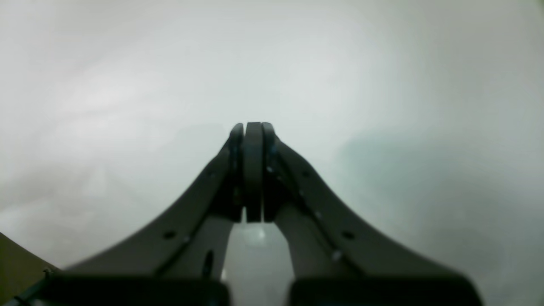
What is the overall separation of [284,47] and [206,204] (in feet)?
0.358

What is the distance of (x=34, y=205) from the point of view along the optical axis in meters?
0.184

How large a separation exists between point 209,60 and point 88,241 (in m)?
0.171

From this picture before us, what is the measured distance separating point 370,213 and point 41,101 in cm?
24.3

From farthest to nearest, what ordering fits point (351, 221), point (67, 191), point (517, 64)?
point (67, 191), point (517, 64), point (351, 221)

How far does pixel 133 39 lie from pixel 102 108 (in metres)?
0.052

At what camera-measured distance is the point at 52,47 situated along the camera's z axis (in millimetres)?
157

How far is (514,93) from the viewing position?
0.129 metres

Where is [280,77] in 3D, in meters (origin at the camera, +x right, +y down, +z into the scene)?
(0.005, -0.046, 0.143)

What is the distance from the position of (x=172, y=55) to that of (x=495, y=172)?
21.1 centimetres

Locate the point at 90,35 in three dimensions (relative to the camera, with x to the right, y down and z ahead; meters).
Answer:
(-0.119, -0.078, 0.151)

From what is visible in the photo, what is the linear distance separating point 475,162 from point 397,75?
71mm

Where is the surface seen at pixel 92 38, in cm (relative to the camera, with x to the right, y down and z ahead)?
(-11.8, -7.6, 15.1)

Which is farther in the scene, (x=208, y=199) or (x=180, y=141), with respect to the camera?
(x=180, y=141)

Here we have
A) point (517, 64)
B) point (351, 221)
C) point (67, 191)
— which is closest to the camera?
point (351, 221)

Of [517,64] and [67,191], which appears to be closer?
[517,64]

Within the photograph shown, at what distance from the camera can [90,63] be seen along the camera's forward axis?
0.507ft

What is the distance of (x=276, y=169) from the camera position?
0.284ft

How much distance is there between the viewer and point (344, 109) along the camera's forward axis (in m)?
0.142

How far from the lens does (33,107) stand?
168 millimetres

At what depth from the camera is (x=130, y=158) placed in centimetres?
16.5

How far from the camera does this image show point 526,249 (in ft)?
0.471

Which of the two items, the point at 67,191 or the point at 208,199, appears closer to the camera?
the point at 208,199
